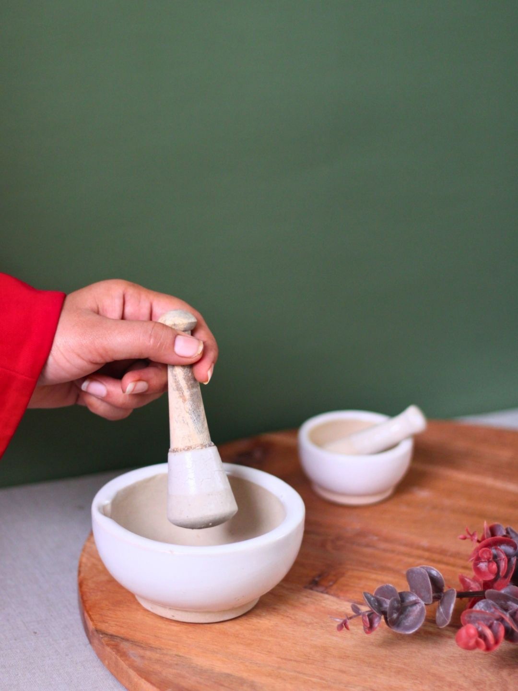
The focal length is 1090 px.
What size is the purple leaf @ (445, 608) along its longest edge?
I'd guess 2.4 cm.
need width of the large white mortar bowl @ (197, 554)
The large white mortar bowl @ (197, 554): about 12.2 cm.
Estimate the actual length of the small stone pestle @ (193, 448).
Around 13.7 cm, longest side.
